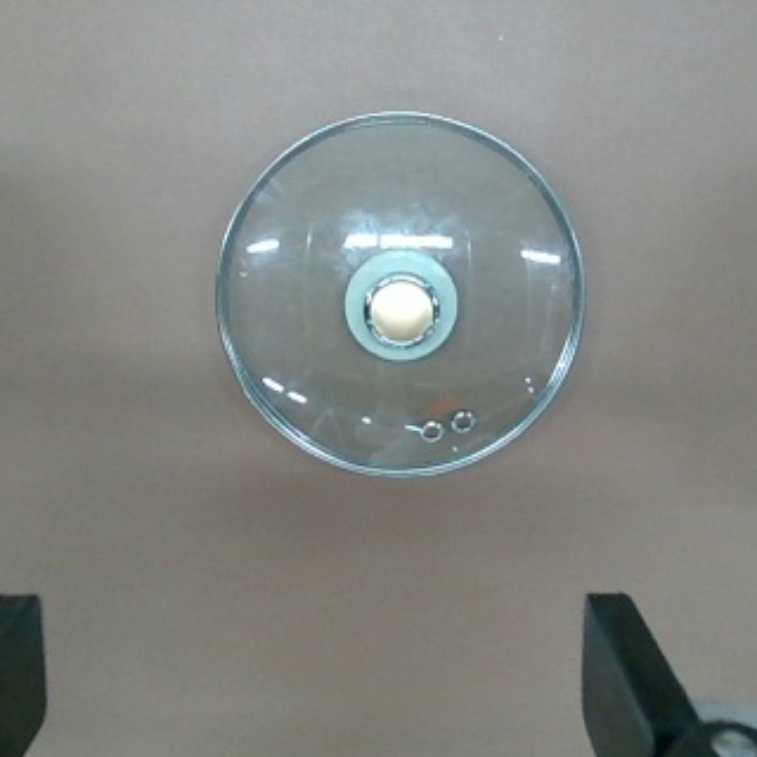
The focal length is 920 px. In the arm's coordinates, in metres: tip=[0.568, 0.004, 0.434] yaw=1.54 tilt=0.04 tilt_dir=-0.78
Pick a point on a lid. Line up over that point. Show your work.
Lid: pixel (400, 263)
Where the gripper would land: (377, 292)
Gap right in the picture ≈ 0.014 m
Gap up in the picture ≈ 0.015 m
Picture right, in the arm's axes = (cos(yaw), sin(yaw)) = (cos(1.54), sin(1.54)) = (0.031, 1.000)
Picture up, in the arm's axes = (-sin(yaw), cos(yaw)) = (-1.000, 0.031)
Move = gap right · picture right + gap up · picture up = 0.014 · (0.031, 1.000) + 0.015 · (-1.000, 0.031) = (-0.015, 0.014) m
New position = tip + move = (0.568, 0.004) + (-0.015, 0.014) = (0.553, 0.018) m
Distance to move = √((-0.015)² + 0.014²) = 0.021 m
Lined up before the move (within 0.02 m)? 0.021 ≥ 0.02, so no
